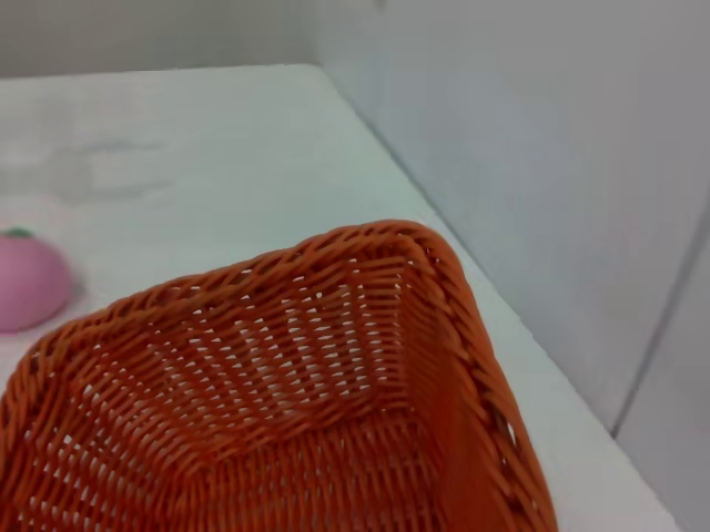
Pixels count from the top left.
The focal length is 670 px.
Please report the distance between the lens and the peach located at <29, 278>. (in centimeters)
43.5
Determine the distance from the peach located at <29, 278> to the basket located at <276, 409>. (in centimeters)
19.0
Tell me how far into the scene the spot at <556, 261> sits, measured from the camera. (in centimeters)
40.2
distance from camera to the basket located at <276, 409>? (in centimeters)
37.6
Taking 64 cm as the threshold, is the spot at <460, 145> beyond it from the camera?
No
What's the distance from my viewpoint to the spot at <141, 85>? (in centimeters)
73.2
